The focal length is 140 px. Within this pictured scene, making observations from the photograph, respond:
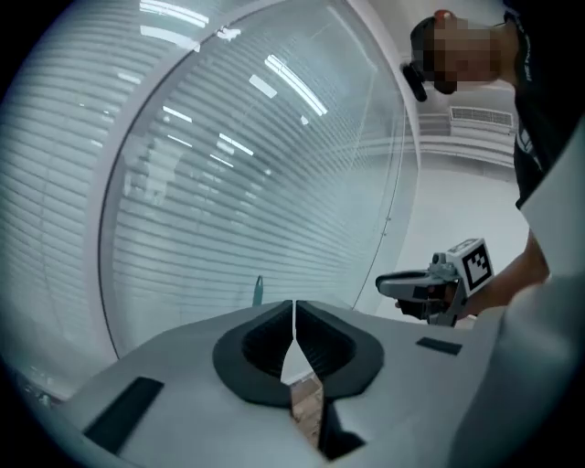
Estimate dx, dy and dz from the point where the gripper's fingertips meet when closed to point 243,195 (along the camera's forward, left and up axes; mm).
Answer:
(158, 111, 132)

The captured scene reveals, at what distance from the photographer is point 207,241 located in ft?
0.805

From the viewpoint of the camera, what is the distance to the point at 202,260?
246mm

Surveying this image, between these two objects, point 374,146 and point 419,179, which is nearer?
point 374,146

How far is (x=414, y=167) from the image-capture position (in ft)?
4.392

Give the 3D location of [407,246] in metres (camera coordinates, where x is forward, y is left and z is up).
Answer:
(1.549, -1.518, -0.171)

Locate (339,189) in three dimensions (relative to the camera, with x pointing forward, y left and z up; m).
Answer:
(0.446, -0.155, 0.150)

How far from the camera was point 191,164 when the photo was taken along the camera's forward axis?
191 mm

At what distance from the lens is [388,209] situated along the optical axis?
845mm

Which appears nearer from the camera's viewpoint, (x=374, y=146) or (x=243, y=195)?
(x=243, y=195)

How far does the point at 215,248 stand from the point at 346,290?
71.1 cm

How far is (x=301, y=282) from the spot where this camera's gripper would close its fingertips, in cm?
35.7

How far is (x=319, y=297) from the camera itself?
0.545 meters

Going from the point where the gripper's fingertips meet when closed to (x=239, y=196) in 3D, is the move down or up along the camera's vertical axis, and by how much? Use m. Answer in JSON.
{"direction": "up", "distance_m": 0.129}

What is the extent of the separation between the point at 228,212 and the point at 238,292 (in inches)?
7.85

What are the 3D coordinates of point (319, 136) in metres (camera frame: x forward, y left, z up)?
(0.334, -0.070, 0.270)

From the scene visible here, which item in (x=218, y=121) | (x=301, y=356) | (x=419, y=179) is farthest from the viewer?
(x=419, y=179)

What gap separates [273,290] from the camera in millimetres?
386

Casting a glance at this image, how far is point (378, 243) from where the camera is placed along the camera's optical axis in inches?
33.99

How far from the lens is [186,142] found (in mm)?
173

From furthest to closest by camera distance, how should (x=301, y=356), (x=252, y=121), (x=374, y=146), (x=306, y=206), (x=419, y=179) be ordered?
1. (x=419, y=179)
2. (x=301, y=356)
3. (x=374, y=146)
4. (x=306, y=206)
5. (x=252, y=121)

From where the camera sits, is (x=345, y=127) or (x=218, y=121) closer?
(x=218, y=121)

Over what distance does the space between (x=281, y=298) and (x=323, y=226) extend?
0.882 ft

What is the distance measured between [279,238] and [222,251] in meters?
0.142

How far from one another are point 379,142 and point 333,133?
1.356 feet

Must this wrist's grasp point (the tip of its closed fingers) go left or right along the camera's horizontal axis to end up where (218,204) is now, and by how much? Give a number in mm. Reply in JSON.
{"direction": "left", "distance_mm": 153}

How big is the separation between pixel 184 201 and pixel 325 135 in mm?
392
